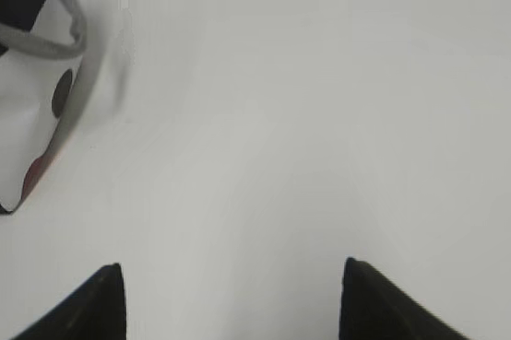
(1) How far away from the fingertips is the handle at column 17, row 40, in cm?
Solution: about 30.3 centimetres
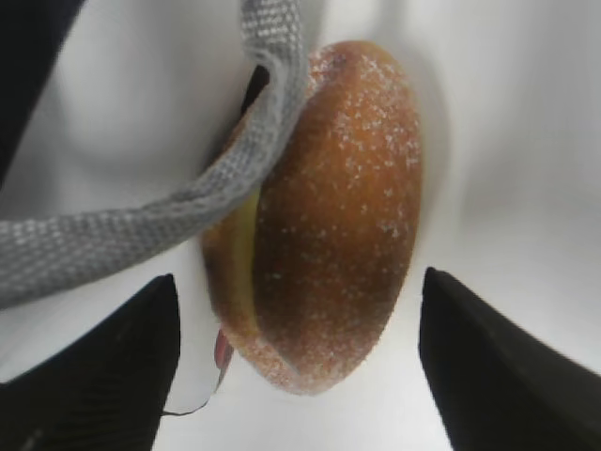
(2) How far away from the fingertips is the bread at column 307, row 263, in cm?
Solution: about 1.1 centimetres
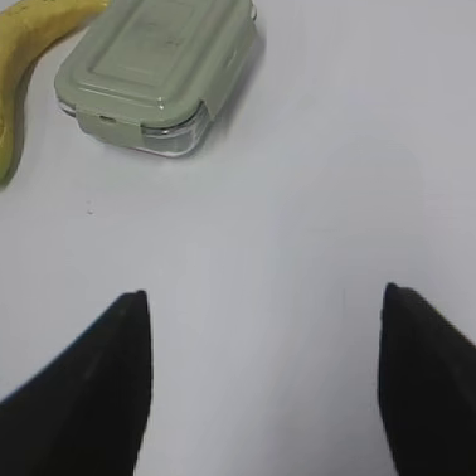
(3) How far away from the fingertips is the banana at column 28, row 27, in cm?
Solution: about 43.0 centimetres
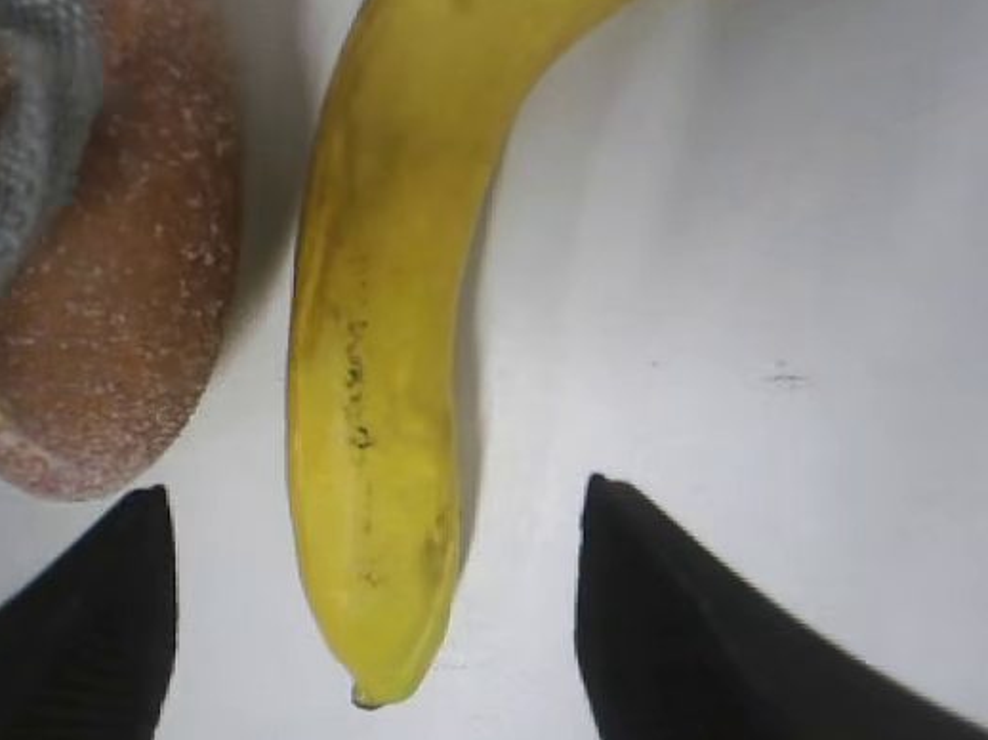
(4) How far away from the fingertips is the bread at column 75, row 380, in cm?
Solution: about 8.2 centimetres
